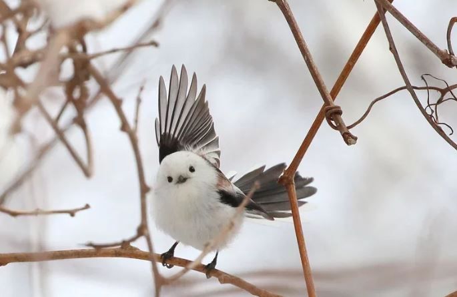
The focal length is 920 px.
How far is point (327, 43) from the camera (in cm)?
71.0
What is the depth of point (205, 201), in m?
0.493
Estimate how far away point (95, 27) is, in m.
0.330
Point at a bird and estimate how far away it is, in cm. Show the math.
Position in the image: (203, 179)
Opposite edges: (159, 81), (237, 233)
Span in the image = √((237 − 159)² + (233 − 81)²) = 171 px
Real span ≈ 9.2 cm
Depth = focal length × real span / span in the image = 920 × 9.2 / 171 = 49.5 cm
